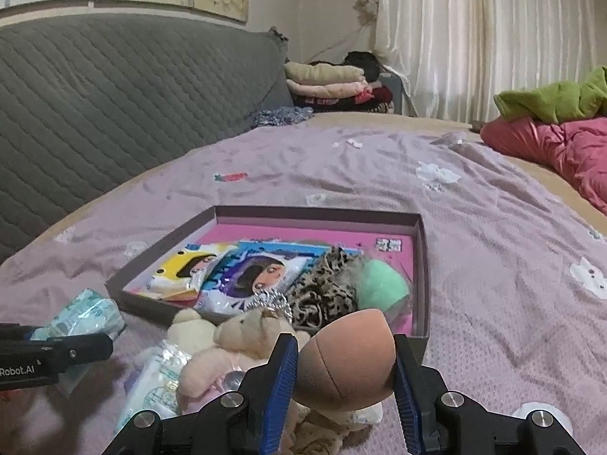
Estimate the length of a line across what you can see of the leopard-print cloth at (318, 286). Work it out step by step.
Physical size: about 4.7 cm
Edges: (292, 286), (354, 287)
Apparent size = sqrt((354 - 292)^2 + (287 - 286)^2) = 62 px
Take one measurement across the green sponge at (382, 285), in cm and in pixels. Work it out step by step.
Physical size: about 3.9 cm
Edges: (357, 283), (409, 289)
Apparent size = sqrt((409 - 357)^2 + (289 - 283)^2) = 52 px
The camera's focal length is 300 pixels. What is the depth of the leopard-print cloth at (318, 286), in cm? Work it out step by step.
Depth = focal length * physical size / apparent size = 300 * 4.7 / 62 = 22.7 cm
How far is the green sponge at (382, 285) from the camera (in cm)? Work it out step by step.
Depth = focal length * physical size / apparent size = 300 * 3.9 / 52 = 22.5 cm
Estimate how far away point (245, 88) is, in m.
1.20
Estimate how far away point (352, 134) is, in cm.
87.1
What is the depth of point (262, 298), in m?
0.23
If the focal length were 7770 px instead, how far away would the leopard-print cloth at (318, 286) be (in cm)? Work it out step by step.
Depth = focal length * physical size / apparent size = 7770 * 4.7 / 62 = 589.0 cm
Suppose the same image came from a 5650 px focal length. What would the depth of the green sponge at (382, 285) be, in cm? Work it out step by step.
Depth = focal length * physical size / apparent size = 5650 * 3.9 / 52 = 423.8 cm
